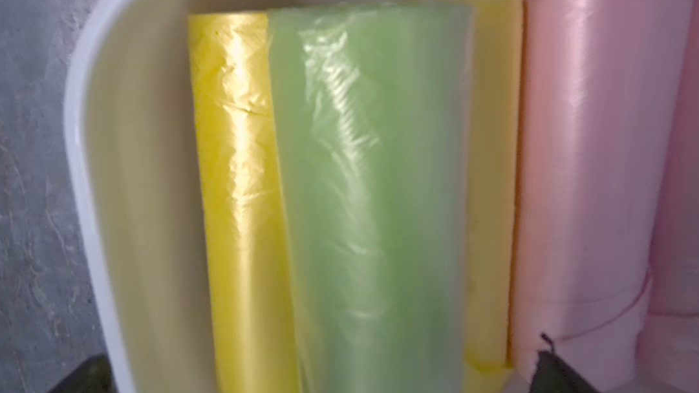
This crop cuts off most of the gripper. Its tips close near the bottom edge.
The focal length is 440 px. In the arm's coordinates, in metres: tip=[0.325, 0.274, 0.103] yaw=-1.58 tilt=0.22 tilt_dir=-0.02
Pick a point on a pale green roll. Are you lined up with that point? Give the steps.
Pale green roll: pixel (365, 228)
Going straight down, the gripper lands at: (318, 351)
Error right in the picture ≈ 0.010 m
Error up in the picture ≈ 0.032 m
Picture right, in the arm's axes = (cos(yaw), sin(yaw)) = (cos(-1.58), sin(-1.58)) = (-0.009, -1.000)
Picture up, in the arm's axes = (-sin(yaw), cos(yaw)) = (1.000, -0.009)
Move = error right * picture right + error up * picture up = 0.010 * (-0.009, -1.000) + 0.032 * (1.000, -0.009) = (0.032, -0.010) m
New position = tip + move = (0.325, 0.274) + (0.032, -0.010) = (0.357, 0.264) m
Length of the move = sqrt(0.032^2 + (-0.010)^2) = 0.034 m
Lined up (within 0.02 m)? 0.034 >= 0.02, so no
